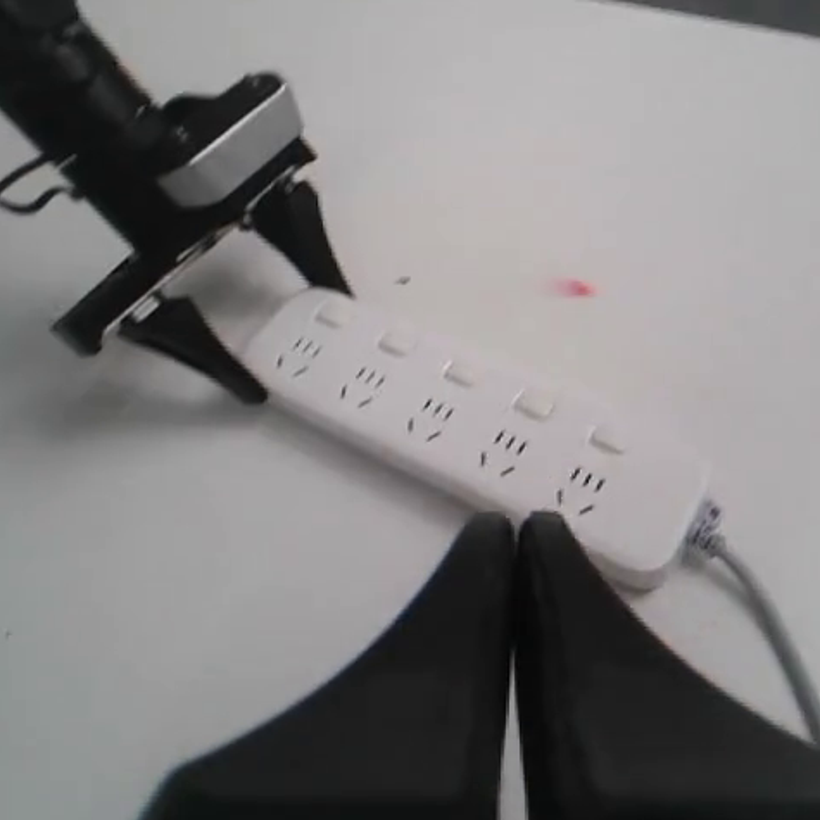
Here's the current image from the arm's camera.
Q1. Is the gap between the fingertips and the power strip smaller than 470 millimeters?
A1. Yes.

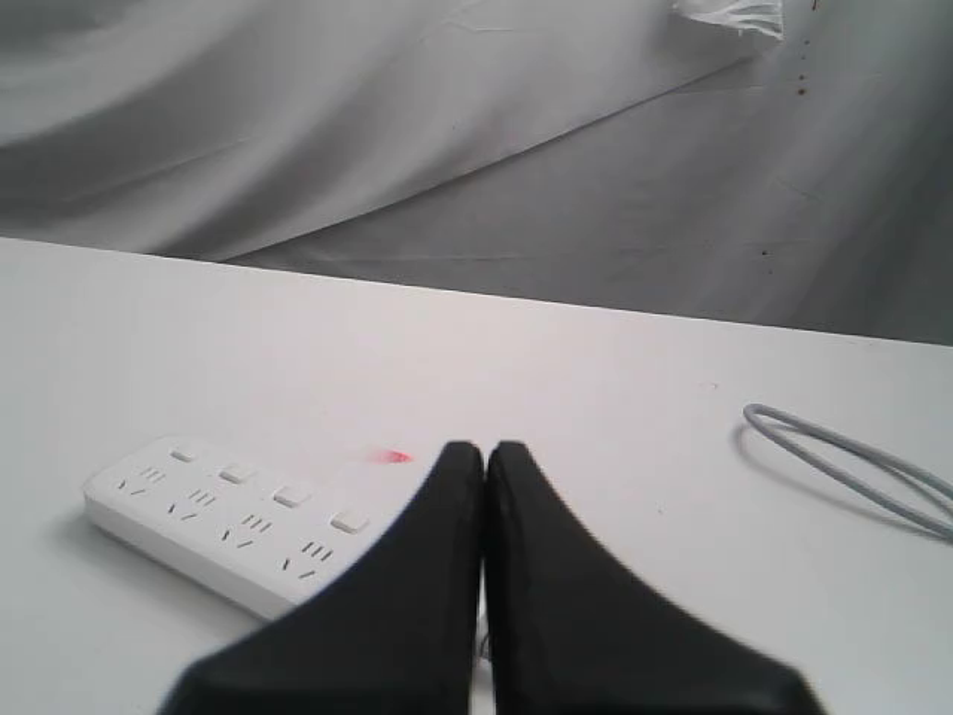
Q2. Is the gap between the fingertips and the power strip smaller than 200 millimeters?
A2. No.

